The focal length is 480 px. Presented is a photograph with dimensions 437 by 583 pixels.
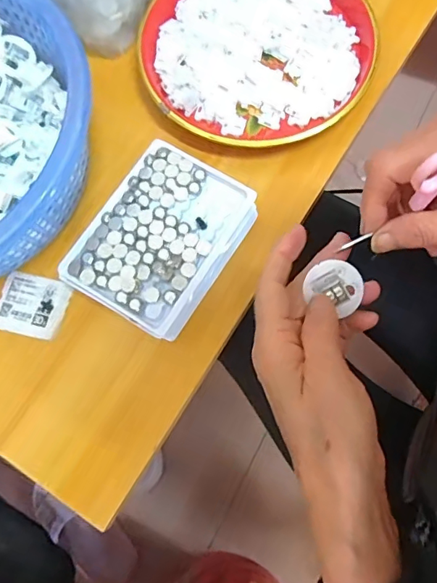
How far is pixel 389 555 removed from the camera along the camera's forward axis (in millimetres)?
227

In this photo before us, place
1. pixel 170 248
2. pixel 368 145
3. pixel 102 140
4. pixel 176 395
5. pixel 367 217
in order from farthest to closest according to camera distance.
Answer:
pixel 368 145 → pixel 102 140 → pixel 176 395 → pixel 170 248 → pixel 367 217

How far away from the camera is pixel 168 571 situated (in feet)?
2.67

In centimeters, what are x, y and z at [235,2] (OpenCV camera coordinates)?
(1.9, -29.0, 45.2)

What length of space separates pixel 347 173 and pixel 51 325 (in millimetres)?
690

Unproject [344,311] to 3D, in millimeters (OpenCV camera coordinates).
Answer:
(72, 10, 259)

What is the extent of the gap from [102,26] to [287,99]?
0.18 metres

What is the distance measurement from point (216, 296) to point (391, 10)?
1.539 feet

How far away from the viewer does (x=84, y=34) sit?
450mm

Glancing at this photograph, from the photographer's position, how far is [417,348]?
459 millimetres

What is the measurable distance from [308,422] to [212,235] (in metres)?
0.19

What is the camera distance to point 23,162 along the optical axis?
43.5 centimetres

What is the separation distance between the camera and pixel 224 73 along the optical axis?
1.432 ft

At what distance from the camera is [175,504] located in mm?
865

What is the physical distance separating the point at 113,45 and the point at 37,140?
123 mm

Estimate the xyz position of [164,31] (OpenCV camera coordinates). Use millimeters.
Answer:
(-50, -254, 453)

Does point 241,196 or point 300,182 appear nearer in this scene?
point 241,196

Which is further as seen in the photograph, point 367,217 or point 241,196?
point 241,196

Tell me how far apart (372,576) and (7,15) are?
0.47 meters

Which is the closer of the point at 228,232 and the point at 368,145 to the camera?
the point at 228,232

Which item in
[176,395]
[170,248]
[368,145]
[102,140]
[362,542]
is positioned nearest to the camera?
[362,542]

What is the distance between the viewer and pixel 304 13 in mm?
442

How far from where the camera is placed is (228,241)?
1.202 feet
